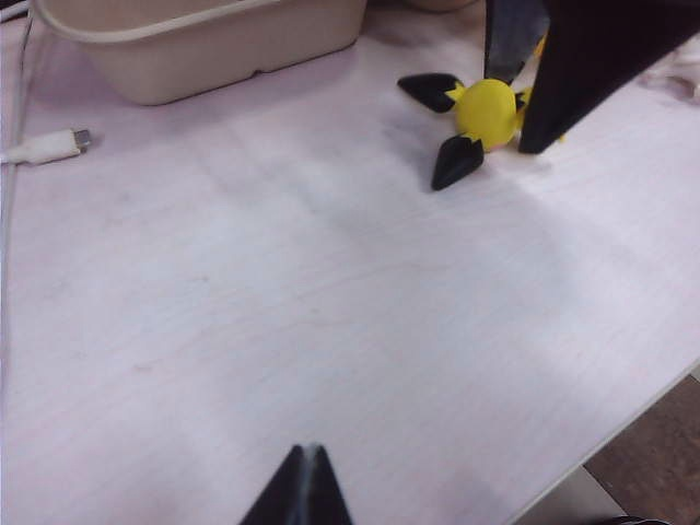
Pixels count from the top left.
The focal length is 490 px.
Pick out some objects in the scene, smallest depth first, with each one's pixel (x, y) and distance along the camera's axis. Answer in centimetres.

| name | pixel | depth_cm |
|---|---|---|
| beige plastic container | [151, 51] | 23.8 |
| white USB cable | [65, 143] | 24.1 |

